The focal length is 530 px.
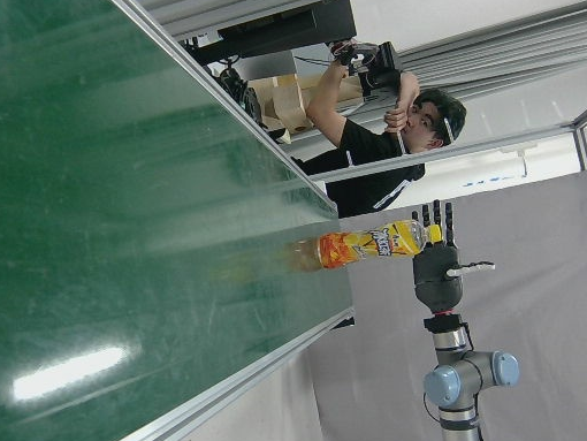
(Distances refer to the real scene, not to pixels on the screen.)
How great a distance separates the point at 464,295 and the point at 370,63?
983 millimetres

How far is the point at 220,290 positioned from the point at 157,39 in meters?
0.20

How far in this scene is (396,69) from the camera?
80.66 inches

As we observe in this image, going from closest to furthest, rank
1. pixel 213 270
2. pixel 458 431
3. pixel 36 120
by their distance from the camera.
pixel 36 120 < pixel 213 270 < pixel 458 431

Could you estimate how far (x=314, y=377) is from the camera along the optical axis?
1.68 m

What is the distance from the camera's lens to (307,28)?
1145mm

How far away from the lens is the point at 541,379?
5.026 ft

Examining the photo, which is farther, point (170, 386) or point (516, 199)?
point (516, 199)

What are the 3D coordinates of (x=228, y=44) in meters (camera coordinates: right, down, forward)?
(-0.145, -0.393, 1.182)

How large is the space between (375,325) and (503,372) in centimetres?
52.7

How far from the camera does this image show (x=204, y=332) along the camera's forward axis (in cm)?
37.3

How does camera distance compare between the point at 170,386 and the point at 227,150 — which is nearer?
the point at 170,386

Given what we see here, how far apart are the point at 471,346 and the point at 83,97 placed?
3.905 feet

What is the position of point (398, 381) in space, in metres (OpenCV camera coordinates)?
(0.317, 0.487, 1.617)

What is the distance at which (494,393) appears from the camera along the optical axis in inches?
61.40

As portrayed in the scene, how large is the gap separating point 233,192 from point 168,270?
186mm

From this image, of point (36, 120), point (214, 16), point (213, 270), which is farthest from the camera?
point (214, 16)

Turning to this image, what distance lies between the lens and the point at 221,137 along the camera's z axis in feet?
1.67

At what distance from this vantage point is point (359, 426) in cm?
162.6

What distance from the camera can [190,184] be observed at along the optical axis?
0.40m

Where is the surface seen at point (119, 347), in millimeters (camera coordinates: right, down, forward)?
(-86, 63, 259)

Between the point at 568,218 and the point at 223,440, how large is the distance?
46.90 inches

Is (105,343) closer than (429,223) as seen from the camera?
Yes
